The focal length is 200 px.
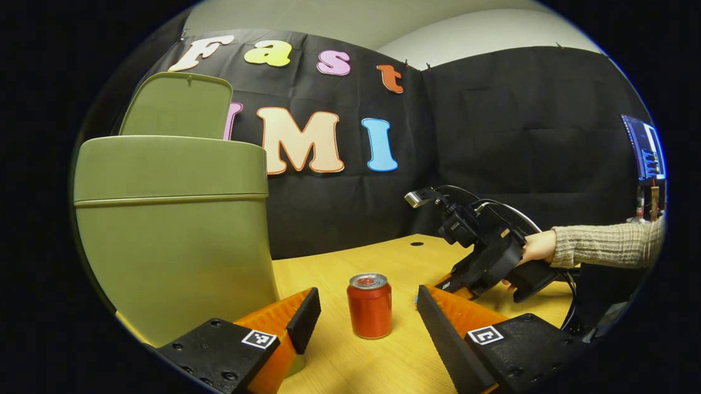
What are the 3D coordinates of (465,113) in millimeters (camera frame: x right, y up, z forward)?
(645, 550, 924)

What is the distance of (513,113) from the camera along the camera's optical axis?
0.730m

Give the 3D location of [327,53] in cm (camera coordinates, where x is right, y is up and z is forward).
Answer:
(-13.5, 83.4, 77.8)

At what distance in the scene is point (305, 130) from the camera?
0.714 m

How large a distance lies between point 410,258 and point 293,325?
0.578 meters

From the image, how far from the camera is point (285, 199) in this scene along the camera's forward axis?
26.66 inches

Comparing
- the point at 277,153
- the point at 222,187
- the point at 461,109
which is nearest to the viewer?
the point at 222,187

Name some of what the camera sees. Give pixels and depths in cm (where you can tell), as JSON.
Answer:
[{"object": "knit sleeve", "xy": [600, 250]}, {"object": "wooden table", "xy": [374, 372]}, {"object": "green desktop bin", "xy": [174, 234]}, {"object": "red pop can", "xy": [369, 306], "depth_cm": 19.2}, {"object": "lit screen", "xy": [647, 149]}]

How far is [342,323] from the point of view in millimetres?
258

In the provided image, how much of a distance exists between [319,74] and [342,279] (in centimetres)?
91.7

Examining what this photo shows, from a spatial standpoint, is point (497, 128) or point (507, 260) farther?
point (497, 128)

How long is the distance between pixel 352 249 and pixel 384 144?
54.6 centimetres

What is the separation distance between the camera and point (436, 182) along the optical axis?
1.018 metres

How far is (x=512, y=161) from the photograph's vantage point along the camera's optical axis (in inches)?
28.65

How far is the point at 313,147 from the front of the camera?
0.727 m

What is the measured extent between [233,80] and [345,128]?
541 mm

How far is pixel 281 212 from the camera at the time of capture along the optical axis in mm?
670

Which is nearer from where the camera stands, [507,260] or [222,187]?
[222,187]
